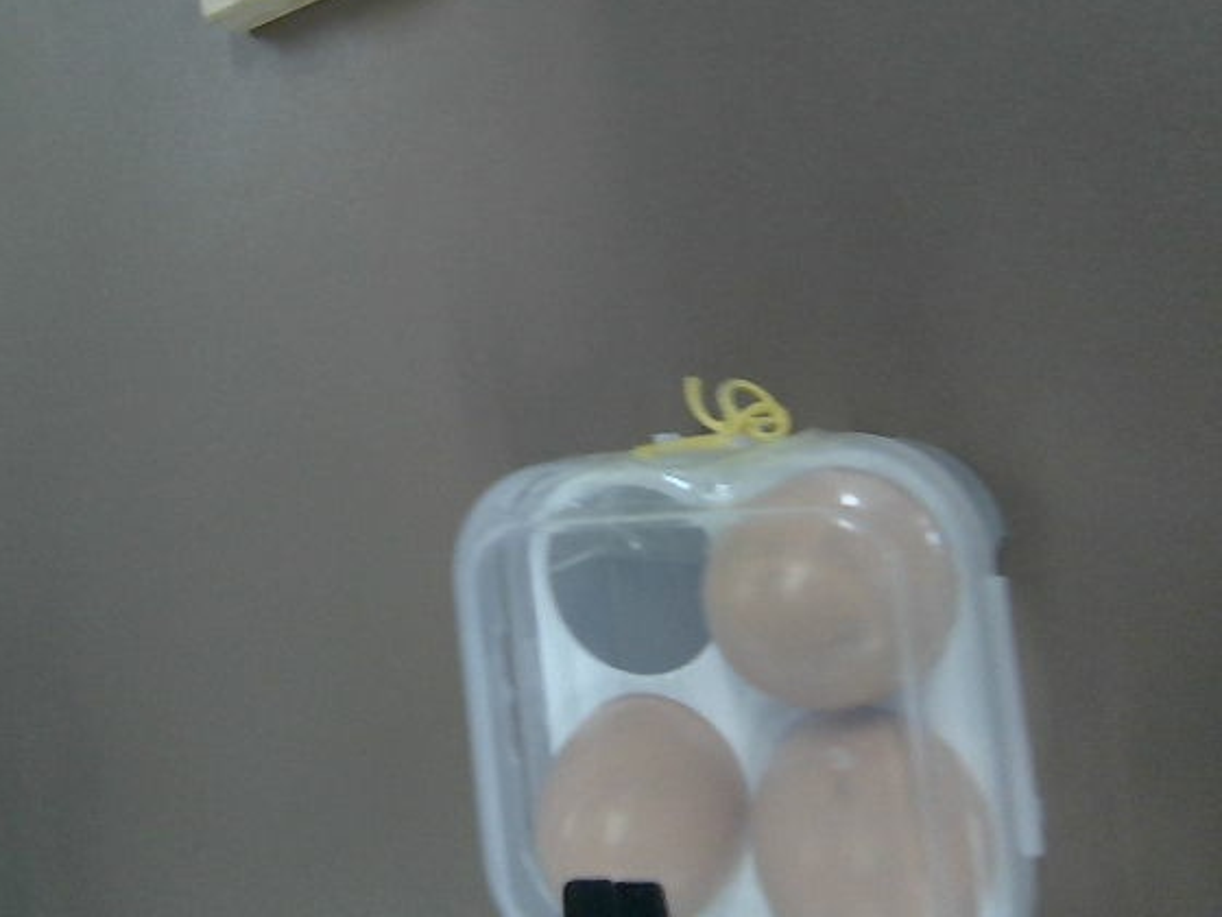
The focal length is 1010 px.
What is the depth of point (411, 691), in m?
0.300
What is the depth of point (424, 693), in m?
0.297
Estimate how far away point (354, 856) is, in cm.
31.3
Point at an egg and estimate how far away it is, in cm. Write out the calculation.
Position in the image: (642, 802)
Edges: (544, 788), (745, 818)
Apparent size = √((745 − 544)² + (818 − 788)²) = 203 px
Real size ≈ 4.1 cm
Distance from the camera = focal length × real size / apparent size = 1010 × 4.1 / 203 = 20.4 cm
